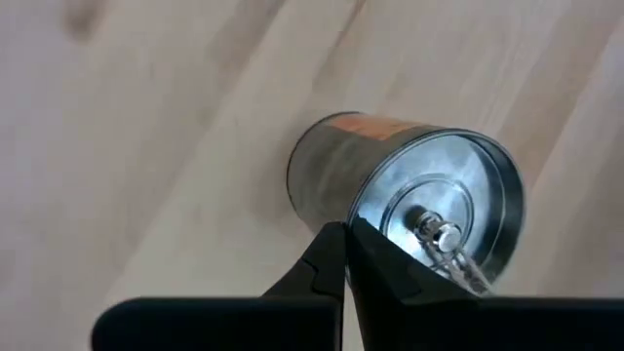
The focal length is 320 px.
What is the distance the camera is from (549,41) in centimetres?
25.9

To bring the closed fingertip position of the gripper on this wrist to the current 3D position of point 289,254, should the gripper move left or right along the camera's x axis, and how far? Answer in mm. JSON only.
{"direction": "left", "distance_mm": 27}

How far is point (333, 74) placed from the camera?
232 millimetres

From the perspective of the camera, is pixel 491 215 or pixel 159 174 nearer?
pixel 491 215

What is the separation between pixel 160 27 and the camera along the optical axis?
0.706 ft

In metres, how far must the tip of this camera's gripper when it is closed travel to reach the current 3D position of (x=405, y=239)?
0.03

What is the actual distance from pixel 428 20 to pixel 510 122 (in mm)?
104

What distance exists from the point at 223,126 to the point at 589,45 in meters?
0.31

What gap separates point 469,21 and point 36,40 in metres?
0.31

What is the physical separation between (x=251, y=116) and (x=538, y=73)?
0.23 metres

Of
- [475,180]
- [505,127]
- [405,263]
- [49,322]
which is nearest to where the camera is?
[405,263]

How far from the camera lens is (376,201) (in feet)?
0.36

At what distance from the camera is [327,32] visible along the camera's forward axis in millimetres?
232

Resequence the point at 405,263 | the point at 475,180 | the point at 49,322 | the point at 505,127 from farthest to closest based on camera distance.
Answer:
the point at 505,127, the point at 49,322, the point at 475,180, the point at 405,263

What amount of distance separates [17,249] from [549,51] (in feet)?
1.36

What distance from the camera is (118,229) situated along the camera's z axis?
20.8 centimetres

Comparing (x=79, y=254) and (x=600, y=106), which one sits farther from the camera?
(x=600, y=106)

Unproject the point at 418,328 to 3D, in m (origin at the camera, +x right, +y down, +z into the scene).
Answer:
(0.017, 0.024, 0.050)

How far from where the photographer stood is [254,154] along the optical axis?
0.22 meters

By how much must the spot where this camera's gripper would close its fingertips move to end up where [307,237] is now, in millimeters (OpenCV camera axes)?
(-14, 24, 117)

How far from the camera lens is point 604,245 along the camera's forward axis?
26.1 centimetres

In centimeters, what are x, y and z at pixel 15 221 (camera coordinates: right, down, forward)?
(-18.9, 2.8, 19.9)

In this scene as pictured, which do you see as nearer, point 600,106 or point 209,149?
point 209,149

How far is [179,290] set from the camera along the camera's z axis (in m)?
0.21

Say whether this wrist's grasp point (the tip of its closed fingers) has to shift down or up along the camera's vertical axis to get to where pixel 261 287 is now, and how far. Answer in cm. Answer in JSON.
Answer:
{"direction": "down", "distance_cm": 5.7}

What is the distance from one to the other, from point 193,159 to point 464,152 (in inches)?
6.68

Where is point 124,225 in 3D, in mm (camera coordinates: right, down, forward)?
(-125, 31, 208)
